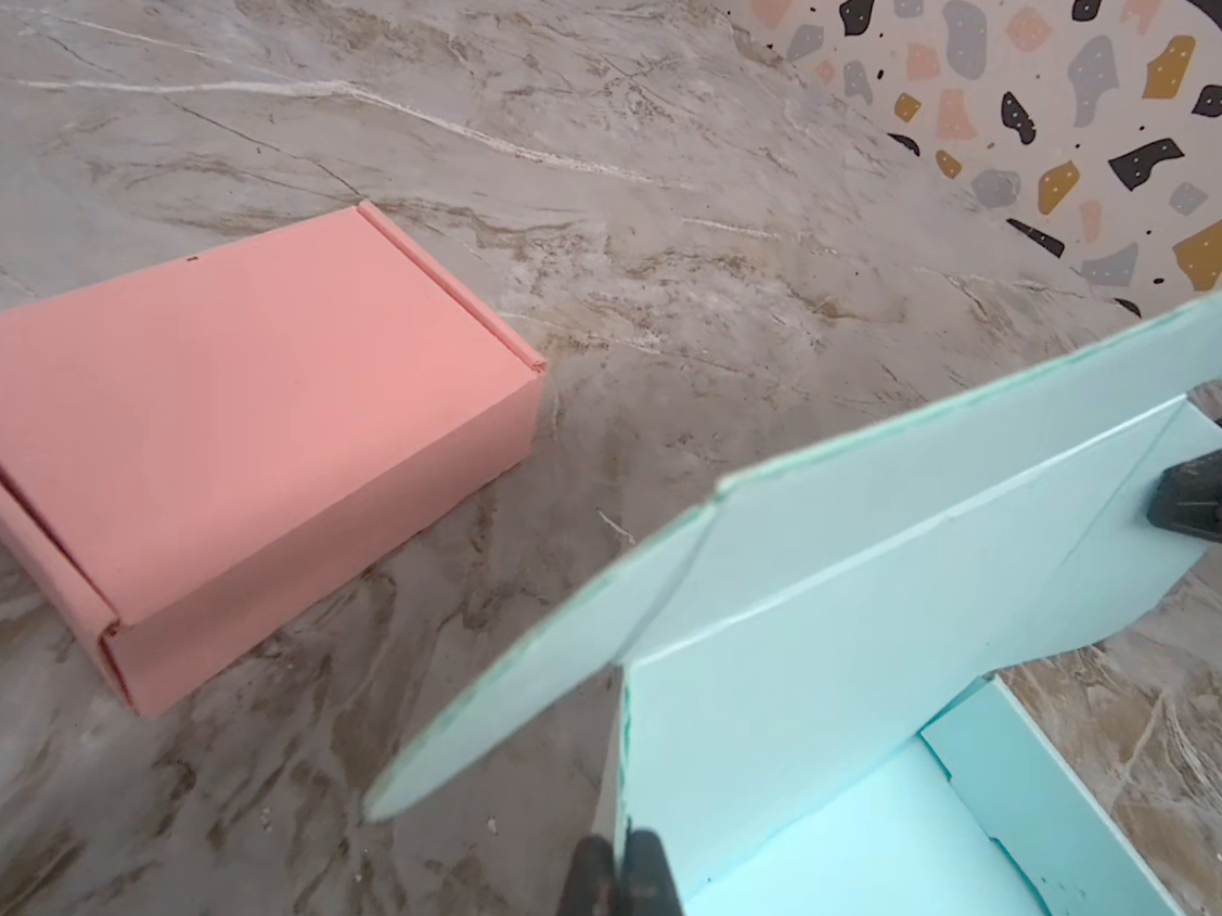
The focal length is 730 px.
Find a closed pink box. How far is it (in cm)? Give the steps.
Position in the image: (218, 426)
Edge pixels: (5, 541), (421, 249)
Apparent size = √((421 − 5)² + (541 − 249)²) = 508 px
Physical size ≈ 15.5 cm
Distance from the camera = focal length × physical size / apparent size = 730 × 15.5 / 508 = 22.3 cm
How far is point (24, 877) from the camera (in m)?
0.17
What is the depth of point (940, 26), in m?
0.63
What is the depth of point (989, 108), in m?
0.63
